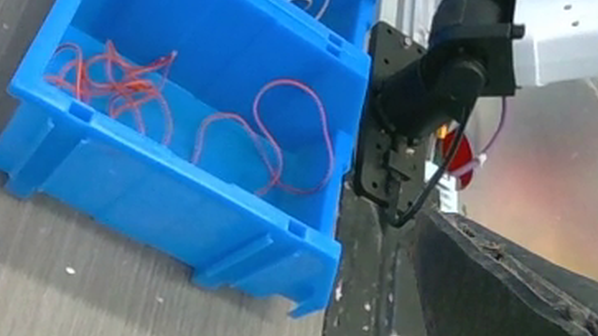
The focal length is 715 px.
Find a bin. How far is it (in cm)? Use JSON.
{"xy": [188, 183], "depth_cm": 37.8}
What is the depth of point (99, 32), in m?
0.511
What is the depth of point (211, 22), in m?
0.480
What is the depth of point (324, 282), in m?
0.434
